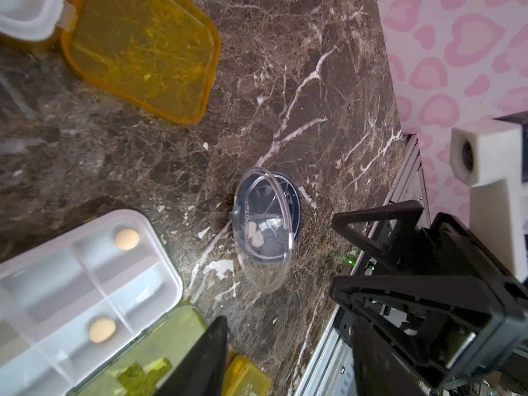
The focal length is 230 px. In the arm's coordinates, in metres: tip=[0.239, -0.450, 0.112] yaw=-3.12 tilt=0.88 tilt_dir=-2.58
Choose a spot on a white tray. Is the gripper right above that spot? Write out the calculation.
White tray: pixel (74, 281)
Going straight down, the gripper lands at: (191, 268)
Error right in the picture: about -0.063 m
Error up in the picture: about 0.014 m (as if seen from straight overhead; perspective puts the point's pixel below the landing spot)
Picture right, in the arm's axes = (cos(yaw), sin(yaw)) = (cos(-3.12), sin(-3.12)) = (-1.000, -0.022)
Picture up, in the arm's axes = (-sin(yaw), cos(yaw)) = (0.022, -1.000)
Move = error right * picture right + error up * picture up = -0.063 * (-1.000, -0.022) + 0.014 * (0.022, -1.000) = (0.063, -0.013) m
Goal = tip + move = (0.239, -0.450) + (0.063, -0.013) = (0.302, -0.463) m
Length of the move = sqrt(0.063^2 + (-0.013)^2) = 0.064 m
Lined up (within 0.02 m)? 0.064 >= 0.02, so no
